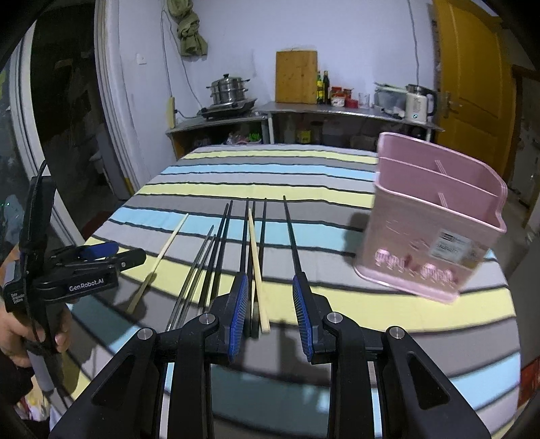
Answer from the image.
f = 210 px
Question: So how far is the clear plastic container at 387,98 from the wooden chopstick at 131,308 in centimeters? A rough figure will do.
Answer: ~160 centimeters

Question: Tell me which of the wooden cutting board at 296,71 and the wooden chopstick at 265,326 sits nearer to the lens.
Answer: the wooden chopstick

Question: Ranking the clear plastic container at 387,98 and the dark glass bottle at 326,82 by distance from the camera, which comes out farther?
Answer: the dark glass bottle

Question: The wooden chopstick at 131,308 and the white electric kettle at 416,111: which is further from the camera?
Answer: the white electric kettle

